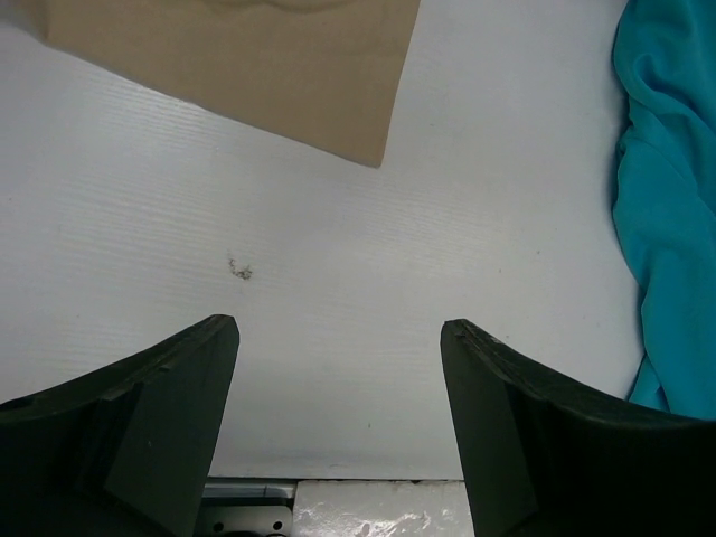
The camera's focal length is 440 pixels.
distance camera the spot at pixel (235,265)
283 mm

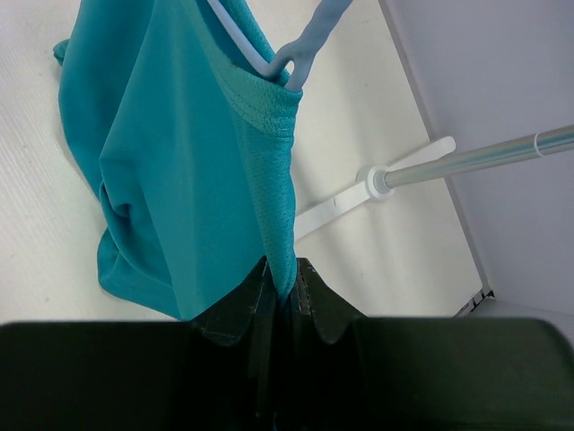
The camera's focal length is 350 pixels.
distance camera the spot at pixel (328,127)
525 mm

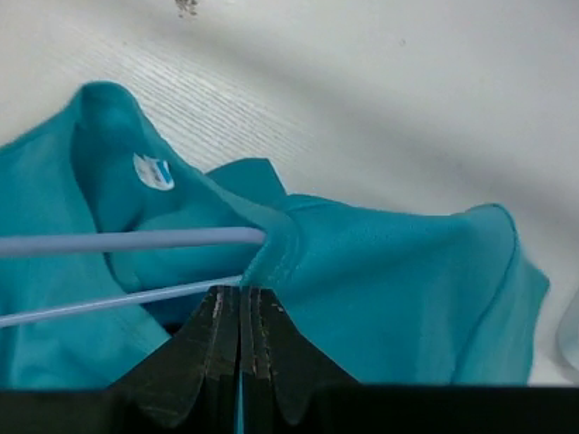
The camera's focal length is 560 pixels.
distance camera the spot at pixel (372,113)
352 mm

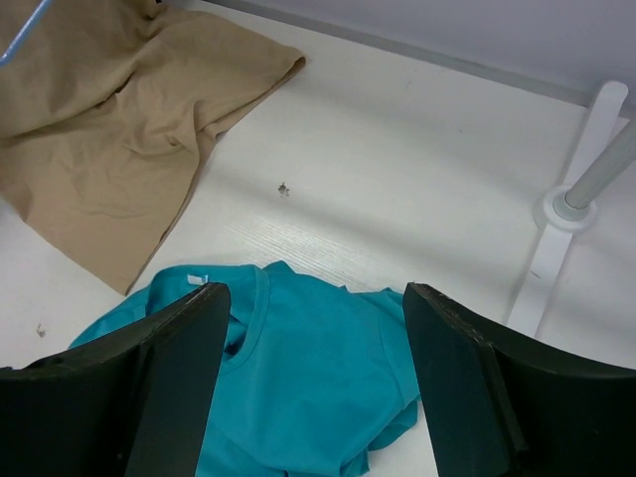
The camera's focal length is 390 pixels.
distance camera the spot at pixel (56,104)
524 mm

